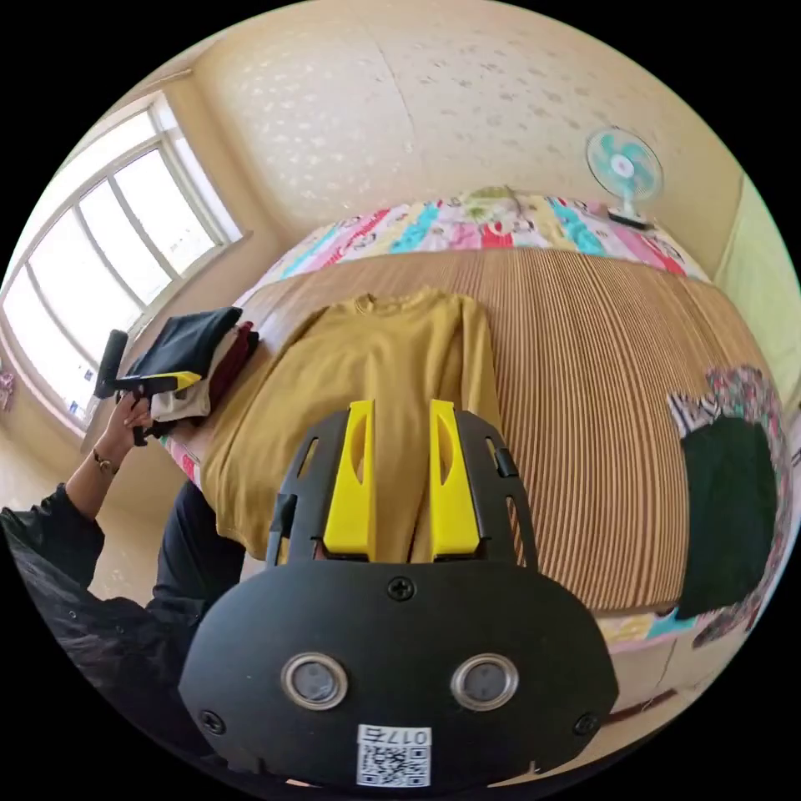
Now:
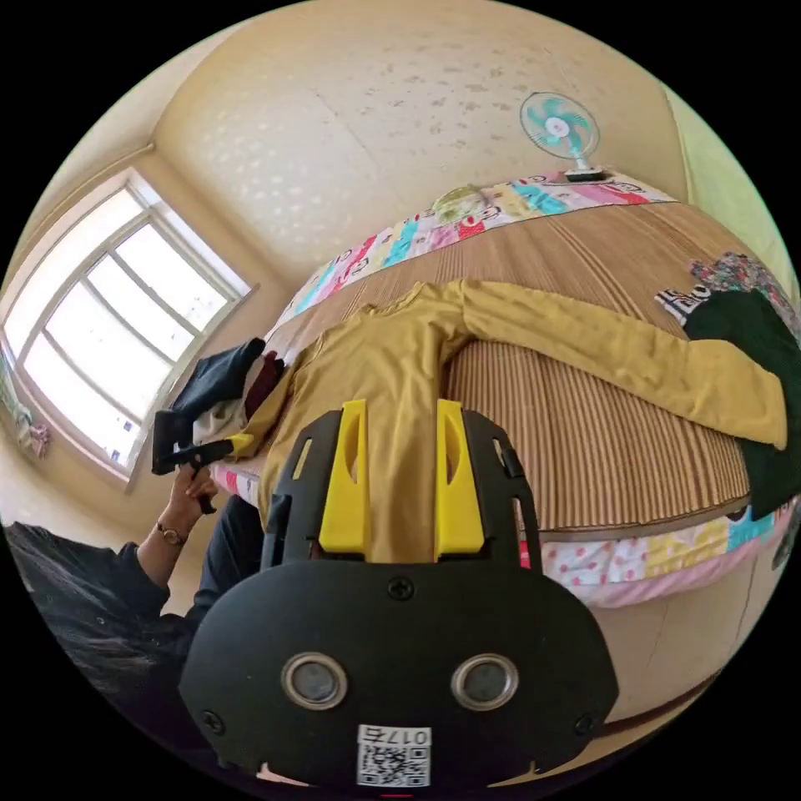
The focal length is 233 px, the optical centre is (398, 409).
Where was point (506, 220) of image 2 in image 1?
[538, 243]
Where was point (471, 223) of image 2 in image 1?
[498, 230]
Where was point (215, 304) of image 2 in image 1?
[201, 247]
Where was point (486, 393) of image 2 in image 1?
hidden
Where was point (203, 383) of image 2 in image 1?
[167, 353]
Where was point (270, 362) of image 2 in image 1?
[244, 335]
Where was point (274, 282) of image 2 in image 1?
[268, 232]
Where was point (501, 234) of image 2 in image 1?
[530, 259]
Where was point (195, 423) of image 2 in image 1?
[154, 396]
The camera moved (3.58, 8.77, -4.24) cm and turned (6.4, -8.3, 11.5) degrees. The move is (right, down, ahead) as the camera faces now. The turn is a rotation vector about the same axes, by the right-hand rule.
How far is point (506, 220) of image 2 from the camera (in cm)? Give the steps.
Match in image 1: (538, 243)
Lens distortion: too large to triangulate
Depth by eye ≈ 55.1 cm
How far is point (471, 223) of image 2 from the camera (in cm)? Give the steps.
Match in image 1: (498, 230)
Lens distortion: too large to triangulate
Depth by eye ≈ 67.1 cm
